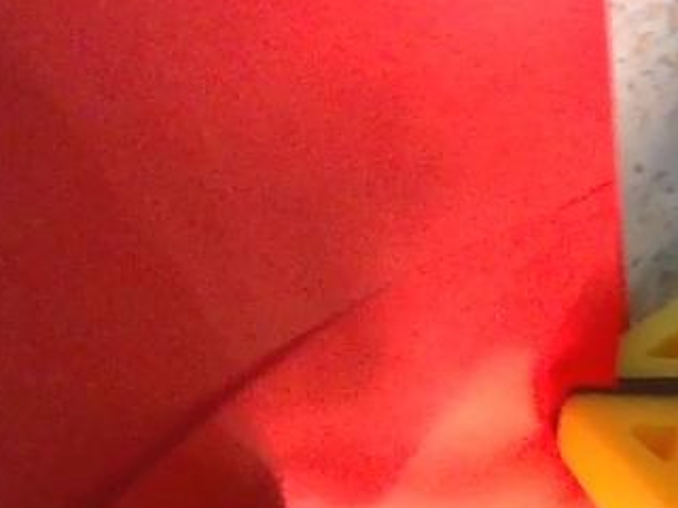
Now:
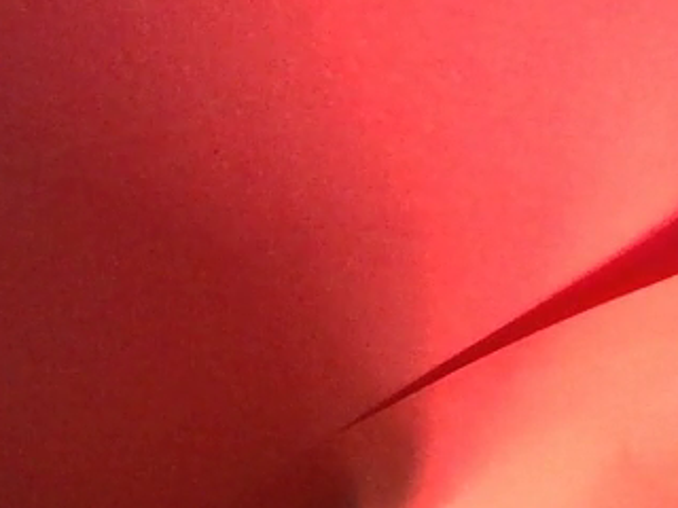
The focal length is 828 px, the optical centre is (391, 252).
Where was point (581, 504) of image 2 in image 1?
[468, 432]
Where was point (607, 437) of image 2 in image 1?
[487, 353]
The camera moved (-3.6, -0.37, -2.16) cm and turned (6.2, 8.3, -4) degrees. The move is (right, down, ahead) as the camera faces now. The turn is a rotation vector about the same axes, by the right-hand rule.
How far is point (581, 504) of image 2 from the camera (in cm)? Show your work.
Same point in image 1: (468, 432)
Lens distortion: small
With the camera's turn undone = (468, 432) rotated by (-6.2, -8.3, 4) degrees = (332, 529)
Shift in x = 332 - 581 = -249 px
Pixels from centre = 332 - 391 = -59 px
Depth = (focal length * move right - pixels from centre * move ahead) / shift = (828 * (-3.6) - (-59) * (-2.16)) / (-249) = (-2980.8 - 127.44) / (-249) = -3108.24 / (-249) = 12.5 cm
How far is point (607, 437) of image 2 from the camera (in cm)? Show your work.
Same point in image 1: (487, 353)
Lens distortion: small
With the camera's turn undone = (487, 353) rotated by (-6.2, -8.3, 4) degrees = (357, 447)
Shift in x = 357 - 607 = -250 px
Pixels from centre = 357 - 391 = -34 px
Depth = (focal length * move right - pixels from centre * move ahead) / shift = (828 * (-3.6) - (-34) * (-2.16)) / (-250) = (-2980.8 - 73.44) / (-250) = -3054.24 / (-250) = 12.2 cm
